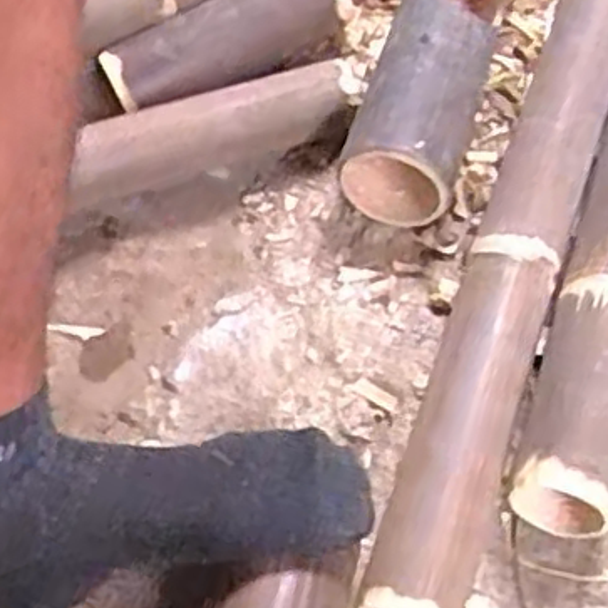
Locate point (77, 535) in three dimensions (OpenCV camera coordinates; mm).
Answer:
(-107, 110, 485)

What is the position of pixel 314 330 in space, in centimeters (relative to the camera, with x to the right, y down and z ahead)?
(0.6, 1.7, 63.4)

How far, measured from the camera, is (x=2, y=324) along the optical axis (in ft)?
1.435

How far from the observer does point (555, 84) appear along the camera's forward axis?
69.4 cm

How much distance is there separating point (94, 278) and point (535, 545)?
33.6 cm

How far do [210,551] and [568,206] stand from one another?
322 millimetres

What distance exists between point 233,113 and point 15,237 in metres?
0.320

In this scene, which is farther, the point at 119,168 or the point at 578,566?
the point at 119,168

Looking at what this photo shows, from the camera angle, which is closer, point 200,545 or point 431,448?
point 200,545

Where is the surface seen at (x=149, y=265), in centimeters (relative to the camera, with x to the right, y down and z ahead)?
(-10.4, -2.6, 68.6)

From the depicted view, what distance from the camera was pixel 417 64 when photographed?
0.663m

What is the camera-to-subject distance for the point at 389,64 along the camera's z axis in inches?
26.66

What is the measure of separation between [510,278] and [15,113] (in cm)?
30.4

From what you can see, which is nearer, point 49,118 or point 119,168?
point 49,118

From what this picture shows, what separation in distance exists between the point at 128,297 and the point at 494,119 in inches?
11.55

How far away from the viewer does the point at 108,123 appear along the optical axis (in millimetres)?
692

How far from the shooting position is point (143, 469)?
49.0cm

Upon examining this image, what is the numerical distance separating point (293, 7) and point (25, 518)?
16.63 inches

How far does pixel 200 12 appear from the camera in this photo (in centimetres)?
70.4

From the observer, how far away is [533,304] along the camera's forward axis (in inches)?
23.17

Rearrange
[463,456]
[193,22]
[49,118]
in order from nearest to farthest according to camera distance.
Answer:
1. [49,118]
2. [463,456]
3. [193,22]

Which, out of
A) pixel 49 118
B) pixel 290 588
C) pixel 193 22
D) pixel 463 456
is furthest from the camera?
pixel 193 22

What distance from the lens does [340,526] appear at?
482mm
